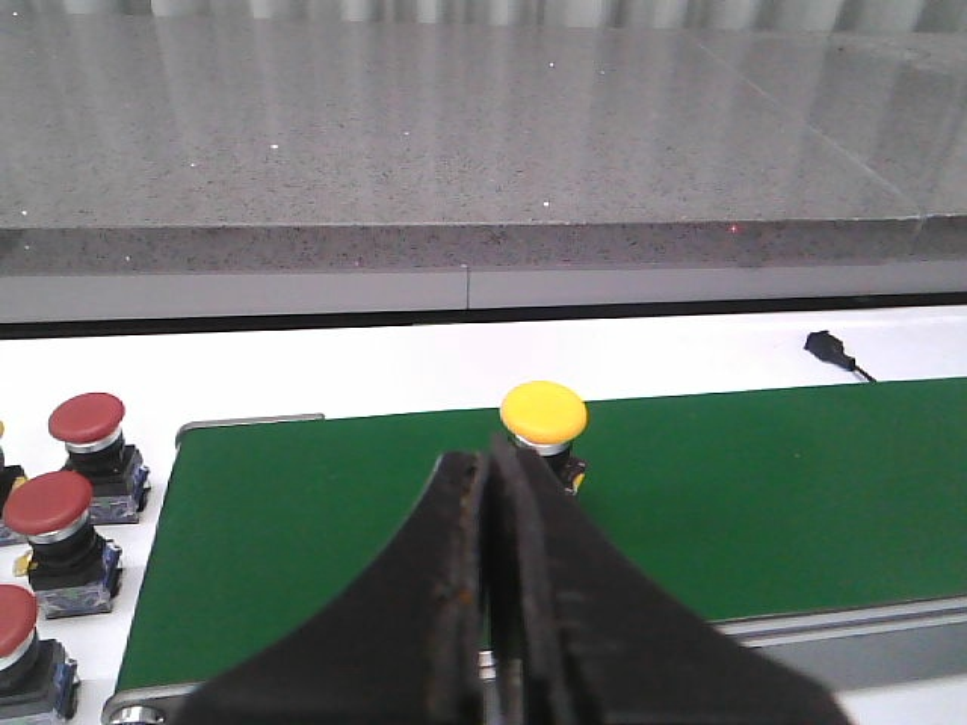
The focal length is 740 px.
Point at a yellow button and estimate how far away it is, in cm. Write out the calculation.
Location: (541, 411)
Endpoints: (500, 413), (586, 413)
Apparent size = 586 − 500 = 86 px
Actual size ≈ 3.7 cm
Depth = focal length × actual size / apparent size = 740 × 3.7 / 86 = 31.8 cm
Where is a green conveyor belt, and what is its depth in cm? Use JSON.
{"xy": [804, 499], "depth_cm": 38.4}
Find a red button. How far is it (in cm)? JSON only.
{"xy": [85, 419], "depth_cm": 40.2}
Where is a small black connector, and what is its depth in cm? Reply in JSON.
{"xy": [824, 346], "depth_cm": 60.1}
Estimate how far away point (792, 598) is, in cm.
33.5
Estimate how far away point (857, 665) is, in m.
0.357
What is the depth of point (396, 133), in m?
0.709
